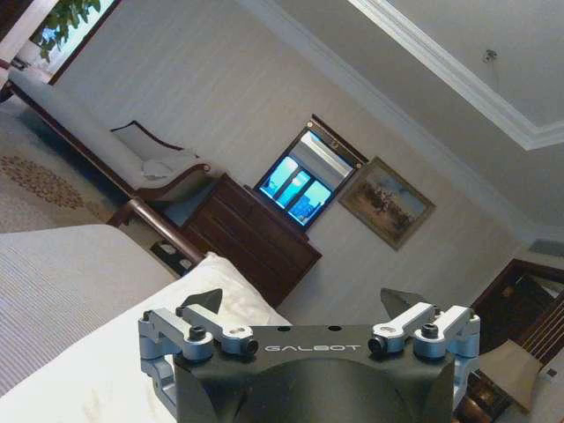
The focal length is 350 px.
Q: Taking depth into account, what's the distance between the point at (263, 145) and the point at (292, 166)?
[A] 2.2ft
[B] 1.2ft
[C] 0.7ft
A: [B]
Q: For this image, determine the depth of the point at (537, 337).
[A] 5.1ft
[B] 14.1ft
[C] 3.0ft
[D] 8.5ft
A: [D]
Q: I'd like to know the distance between the point at (251, 318) and the point at (425, 46).
[A] 7.6ft
[B] 4.6ft
A: [A]
Q: From the camera's point of view, is the point at (425, 46) or the point at (263, 145) farther away?
[A] the point at (425, 46)
[B] the point at (263, 145)
A: [B]
Q: how far the point at (537, 337) from the point at (112, 241)
[A] 20.8ft
[B] 9.7ft
A: [B]
